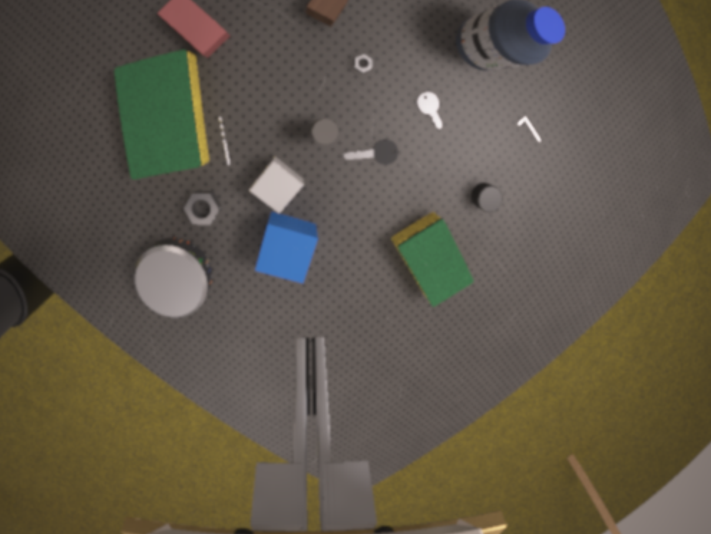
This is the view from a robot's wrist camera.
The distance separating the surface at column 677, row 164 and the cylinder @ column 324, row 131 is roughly 21.2 inches.
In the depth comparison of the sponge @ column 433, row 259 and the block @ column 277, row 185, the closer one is the block.
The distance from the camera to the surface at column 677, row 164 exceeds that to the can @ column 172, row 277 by 2.6 inches.
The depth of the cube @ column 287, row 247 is 14.0 inches.
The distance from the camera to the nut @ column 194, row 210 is 14.4 inches.
